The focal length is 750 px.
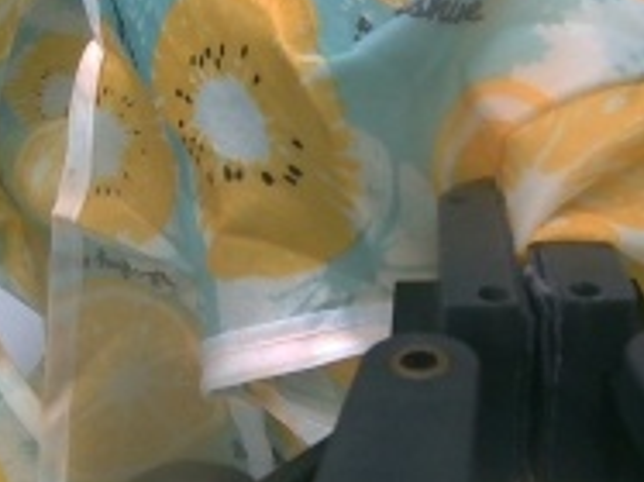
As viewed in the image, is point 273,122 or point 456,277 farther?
point 273,122

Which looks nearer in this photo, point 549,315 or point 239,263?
point 549,315

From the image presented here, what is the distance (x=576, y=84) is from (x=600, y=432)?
0.048 meters

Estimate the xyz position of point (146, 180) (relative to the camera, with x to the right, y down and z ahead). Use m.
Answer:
(-0.036, -0.013, 0.166)

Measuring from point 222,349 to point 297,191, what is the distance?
36 millimetres

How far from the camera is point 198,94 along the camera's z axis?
14.2 centimetres

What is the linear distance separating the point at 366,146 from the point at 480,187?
21 millimetres

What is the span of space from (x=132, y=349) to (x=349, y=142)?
7.2 cm

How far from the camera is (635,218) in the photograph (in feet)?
0.306

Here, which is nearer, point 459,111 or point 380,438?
point 380,438

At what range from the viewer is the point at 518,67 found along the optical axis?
0.106m

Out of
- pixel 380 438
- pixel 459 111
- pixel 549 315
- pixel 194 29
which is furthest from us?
pixel 194 29

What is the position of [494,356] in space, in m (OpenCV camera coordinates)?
(0.019, 0.013, 0.081)

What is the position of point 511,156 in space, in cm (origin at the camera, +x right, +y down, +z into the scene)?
(2.8, -1.2, 10.6)

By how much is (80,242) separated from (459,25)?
0.301 ft

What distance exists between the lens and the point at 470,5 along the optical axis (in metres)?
0.110

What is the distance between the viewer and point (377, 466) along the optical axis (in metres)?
0.057

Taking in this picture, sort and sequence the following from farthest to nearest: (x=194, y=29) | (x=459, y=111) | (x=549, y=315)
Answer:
(x=194, y=29)
(x=459, y=111)
(x=549, y=315)

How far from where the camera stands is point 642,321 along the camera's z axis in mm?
82

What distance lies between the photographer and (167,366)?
167mm

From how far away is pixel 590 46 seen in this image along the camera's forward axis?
0.101m

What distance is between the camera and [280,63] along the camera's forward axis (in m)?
0.122
